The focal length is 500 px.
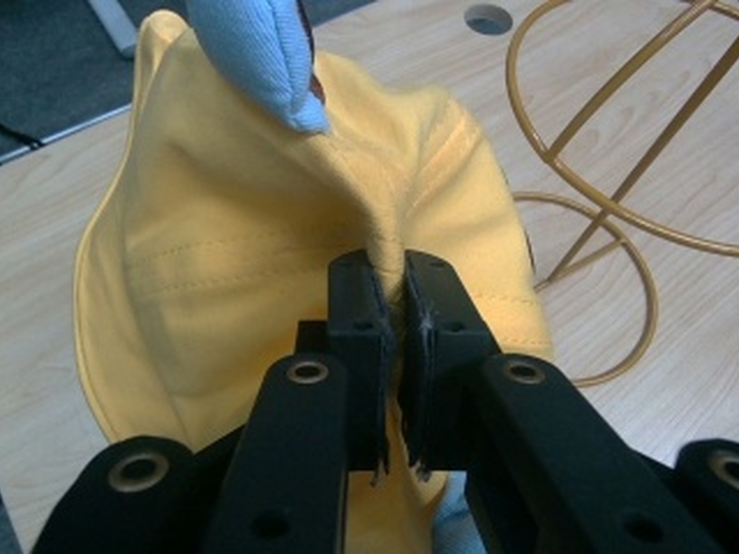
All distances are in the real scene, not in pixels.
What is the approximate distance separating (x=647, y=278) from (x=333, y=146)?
1.184 feet

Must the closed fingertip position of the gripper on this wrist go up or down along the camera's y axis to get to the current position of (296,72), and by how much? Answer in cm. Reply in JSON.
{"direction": "up", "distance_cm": 3.3}

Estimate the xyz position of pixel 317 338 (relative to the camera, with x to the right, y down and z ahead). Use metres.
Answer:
(-0.010, 0.011, 0.091)

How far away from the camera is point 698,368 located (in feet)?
1.194

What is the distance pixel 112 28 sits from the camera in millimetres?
1316

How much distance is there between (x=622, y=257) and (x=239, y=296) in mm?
353

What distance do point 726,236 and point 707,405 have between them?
0.148 meters

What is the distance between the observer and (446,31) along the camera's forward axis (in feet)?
1.680

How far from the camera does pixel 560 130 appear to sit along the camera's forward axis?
45.7cm

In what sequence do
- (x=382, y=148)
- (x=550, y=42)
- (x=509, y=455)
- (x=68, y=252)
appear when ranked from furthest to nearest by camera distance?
(x=550, y=42), (x=68, y=252), (x=382, y=148), (x=509, y=455)

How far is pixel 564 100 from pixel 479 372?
46.8 centimetres

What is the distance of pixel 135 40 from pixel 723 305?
1.438 metres

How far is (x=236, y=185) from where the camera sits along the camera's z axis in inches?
5.06

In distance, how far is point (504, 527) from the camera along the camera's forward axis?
2.71 inches

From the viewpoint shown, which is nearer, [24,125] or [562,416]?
[562,416]

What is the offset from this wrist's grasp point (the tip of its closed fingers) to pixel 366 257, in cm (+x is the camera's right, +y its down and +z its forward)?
(0.1, 0.0, 0.4)

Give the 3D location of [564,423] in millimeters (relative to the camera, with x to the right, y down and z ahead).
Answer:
(24, 18, 63)

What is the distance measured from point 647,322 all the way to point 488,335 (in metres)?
0.347

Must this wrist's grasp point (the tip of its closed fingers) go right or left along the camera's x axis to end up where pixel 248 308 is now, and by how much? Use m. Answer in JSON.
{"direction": "left", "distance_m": 0.031}

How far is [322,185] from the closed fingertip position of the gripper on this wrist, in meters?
0.019

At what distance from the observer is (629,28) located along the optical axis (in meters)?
0.532

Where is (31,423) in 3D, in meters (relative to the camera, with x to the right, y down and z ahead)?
(-0.219, 0.095, 0.308)

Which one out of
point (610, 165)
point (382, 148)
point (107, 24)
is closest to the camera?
point (382, 148)

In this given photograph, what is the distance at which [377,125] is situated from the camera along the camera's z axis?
0.126 meters

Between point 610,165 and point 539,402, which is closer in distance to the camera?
point 539,402

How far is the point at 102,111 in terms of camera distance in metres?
1.224

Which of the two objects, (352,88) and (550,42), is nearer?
(352,88)
